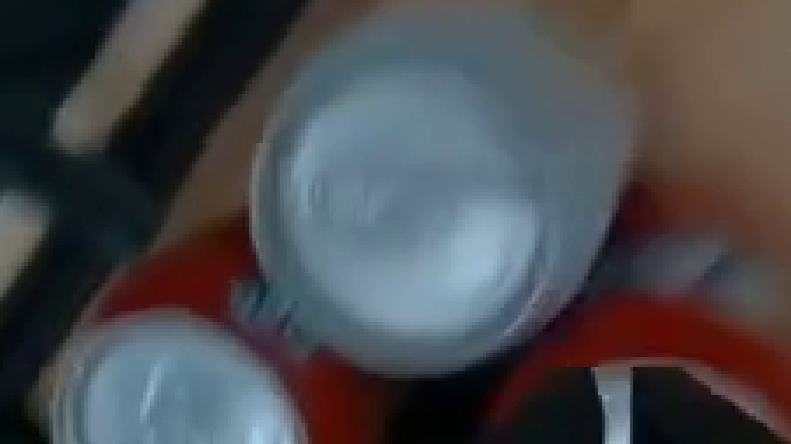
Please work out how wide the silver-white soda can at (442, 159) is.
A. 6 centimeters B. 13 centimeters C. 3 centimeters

A. 6 centimeters

